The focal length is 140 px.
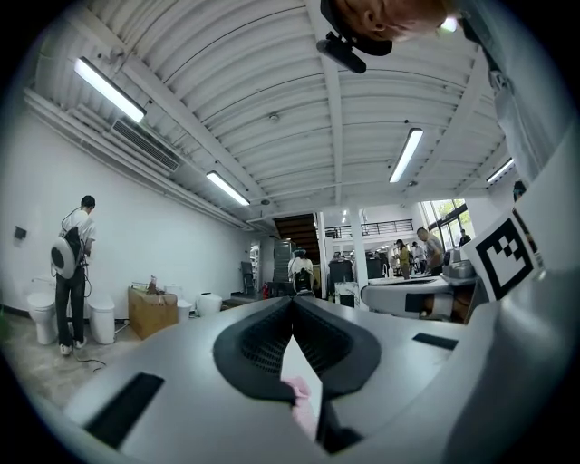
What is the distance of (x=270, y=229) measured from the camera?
17.100 feet

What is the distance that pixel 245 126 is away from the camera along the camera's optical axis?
5.054 feet

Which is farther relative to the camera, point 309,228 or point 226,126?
point 309,228

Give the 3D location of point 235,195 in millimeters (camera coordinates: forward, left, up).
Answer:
(2573, 1105, 720)

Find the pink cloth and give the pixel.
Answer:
(303,391)

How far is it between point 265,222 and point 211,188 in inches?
83.37

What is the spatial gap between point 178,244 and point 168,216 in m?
0.626

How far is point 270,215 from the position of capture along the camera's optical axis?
12.571ft

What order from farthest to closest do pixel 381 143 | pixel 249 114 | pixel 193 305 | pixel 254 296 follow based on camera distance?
1. pixel 254 296
2. pixel 193 305
3. pixel 381 143
4. pixel 249 114

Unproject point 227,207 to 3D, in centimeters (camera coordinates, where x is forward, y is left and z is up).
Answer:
(377.2, 186.5, 71.2)

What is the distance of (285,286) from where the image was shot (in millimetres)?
2801

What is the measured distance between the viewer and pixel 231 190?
2408 millimetres

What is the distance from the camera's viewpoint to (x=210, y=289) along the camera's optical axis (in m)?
3.071

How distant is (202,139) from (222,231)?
280.7cm

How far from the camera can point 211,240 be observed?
337.4 cm

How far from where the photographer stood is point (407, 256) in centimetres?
319.5

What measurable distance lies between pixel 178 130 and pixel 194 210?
6.498 feet

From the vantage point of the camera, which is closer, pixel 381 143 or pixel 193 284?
pixel 381 143
